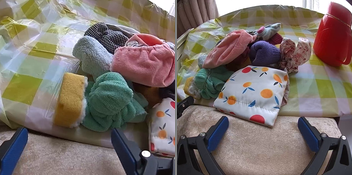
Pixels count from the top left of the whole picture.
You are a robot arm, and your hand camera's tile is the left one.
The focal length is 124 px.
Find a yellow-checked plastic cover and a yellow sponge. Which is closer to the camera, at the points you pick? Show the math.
Yellow-checked plastic cover: at (32, 37), depth ≈ 27.1 cm
Yellow sponge: at (69, 99), depth ≈ 12.1 cm
Depths: 12.1 < 27.1
Answer: yellow sponge
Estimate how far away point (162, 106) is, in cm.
15.7
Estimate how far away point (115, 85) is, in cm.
13.1
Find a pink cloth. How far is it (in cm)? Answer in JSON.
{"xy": [146, 65], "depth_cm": 14.3}
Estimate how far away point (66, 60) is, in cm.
24.7
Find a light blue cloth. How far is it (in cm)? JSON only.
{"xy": [91, 55], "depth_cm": 16.8}
